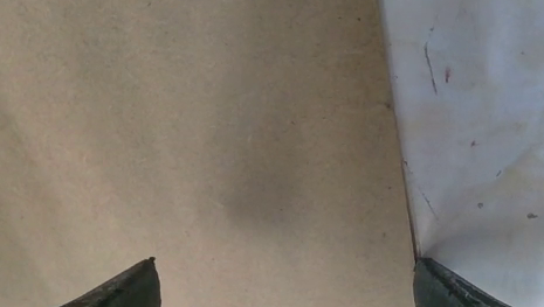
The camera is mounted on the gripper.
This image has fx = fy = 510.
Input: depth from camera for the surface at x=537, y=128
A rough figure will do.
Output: ~111 millimeters.
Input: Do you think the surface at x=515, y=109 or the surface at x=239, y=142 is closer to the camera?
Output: The surface at x=515, y=109.
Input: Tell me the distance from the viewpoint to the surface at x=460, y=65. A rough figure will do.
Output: ~111 millimeters.
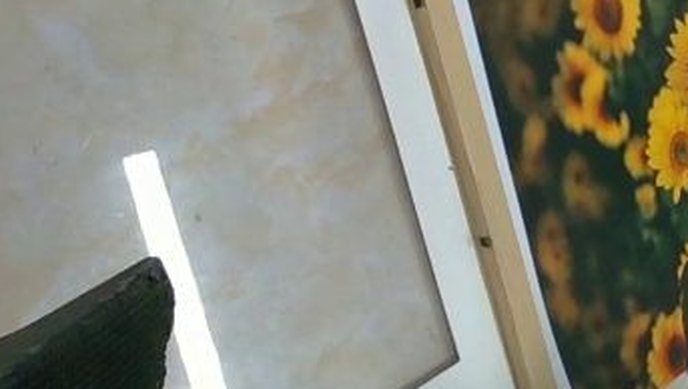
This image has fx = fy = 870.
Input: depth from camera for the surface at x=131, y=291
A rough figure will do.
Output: ~130 millimeters.
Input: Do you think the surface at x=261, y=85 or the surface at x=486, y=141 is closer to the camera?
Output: The surface at x=261, y=85.
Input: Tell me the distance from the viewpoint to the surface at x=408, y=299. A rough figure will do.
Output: ~350 millimeters.
